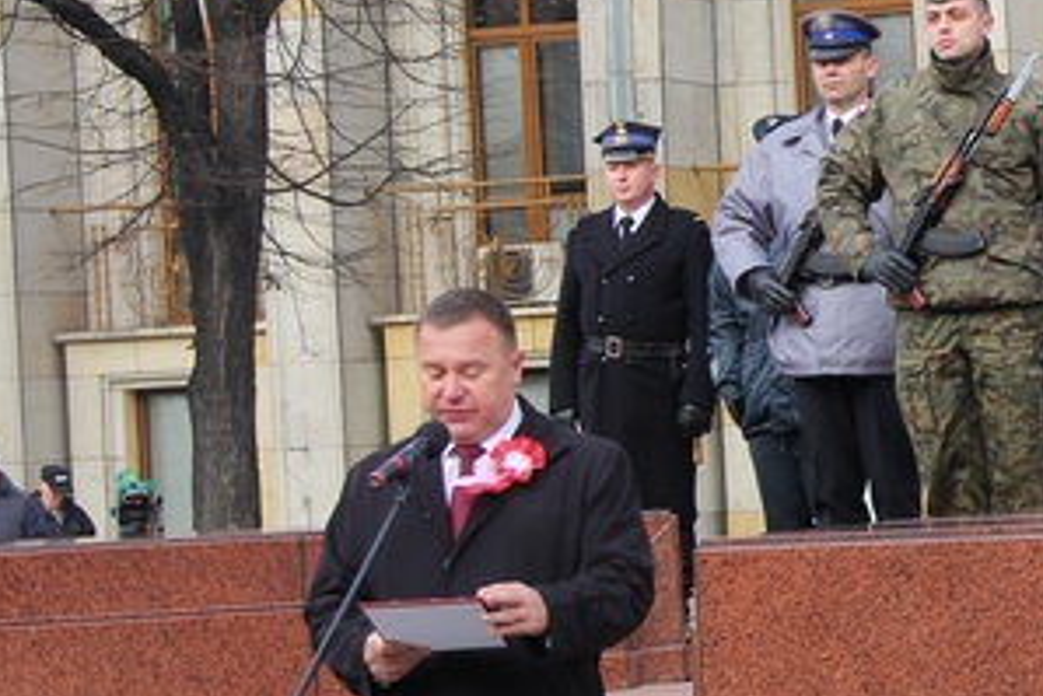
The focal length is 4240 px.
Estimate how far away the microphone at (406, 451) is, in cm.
878.9
